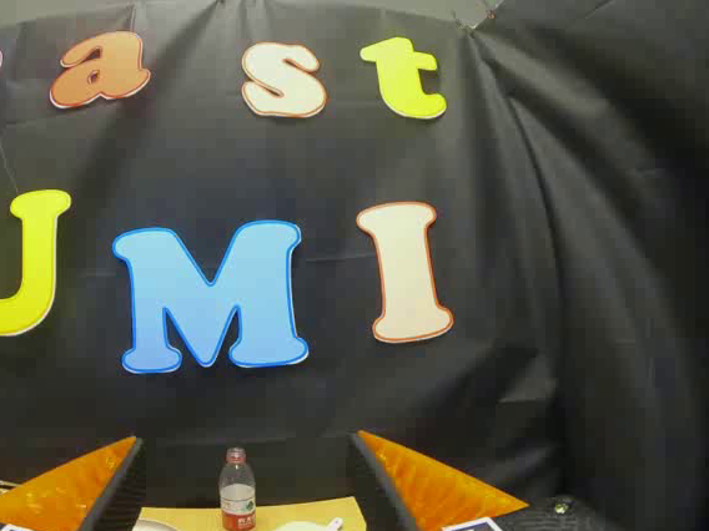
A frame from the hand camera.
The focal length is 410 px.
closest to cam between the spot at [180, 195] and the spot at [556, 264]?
The spot at [180, 195].
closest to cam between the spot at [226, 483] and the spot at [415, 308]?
The spot at [226, 483].
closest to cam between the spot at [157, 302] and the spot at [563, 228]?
The spot at [157, 302].
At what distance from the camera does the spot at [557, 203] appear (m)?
Approx. 0.850m.
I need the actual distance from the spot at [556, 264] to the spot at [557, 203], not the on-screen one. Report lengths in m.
Approx. 0.156m.
